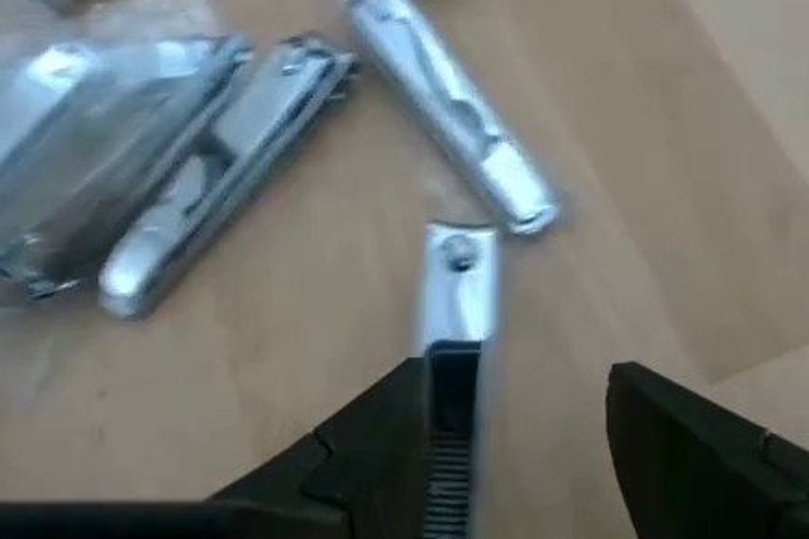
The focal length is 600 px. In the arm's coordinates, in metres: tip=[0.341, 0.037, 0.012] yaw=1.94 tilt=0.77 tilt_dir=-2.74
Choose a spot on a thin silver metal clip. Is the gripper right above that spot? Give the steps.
Thin silver metal clip: at (302, 75)
Where the gripper would land: (509, 400)
Gap right in the image ~ -0.048 m
Gap up in the image ~ 0.079 m
Image right, in the arm's axes = (cos(yaw), sin(yaw)) = (cos(1.94), sin(1.94)) = (-0.361, 0.933)
Image up, in the arm's axes = (-sin(yaw), cos(yaw)) = (-0.933, -0.361)
Move = gap right * image right + gap up * image up = -0.048 * (-0.361, 0.933) + 0.079 * (-0.933, -0.361) = (-0.056, -0.073) m
Goal = tip + move = (0.341, 0.037) + (-0.056, -0.073) = (0.285, -0.036) m
Length of the move = sqrt((-0.056)**2 + (-0.073)**2) = 0.092 m
Lined up (within 0.02 m)? 0.092 >= 0.02, so no
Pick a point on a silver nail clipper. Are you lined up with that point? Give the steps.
Silver nail clipper: at (413, 60)
Where the gripper would land: (509, 400)
Gap right in the image ~ -0.021 m
Gap up in the image ~ 0.083 m
Image right, in the arm's axes = (cos(yaw), sin(yaw)) = (cos(1.94), sin(1.94)) = (-0.361, 0.933)
Image up, in the arm's axes = (-sin(yaw), cos(yaw)) = (-0.933, -0.361)
Move = gap right * image right + gap up * image up = -0.021 * (-0.361, 0.933) + 0.083 * (-0.933, -0.361) = (-0.070, -0.050) m
Goal = tip + move = (0.341, 0.037) + (-0.070, -0.050) = (0.271, -0.013) m
Length of the move = sqrt((-0.070)**2 + (-0.050)**2) = 0.086 m
Lined up (within 0.02 m)? 0.086 >= 0.02, so no
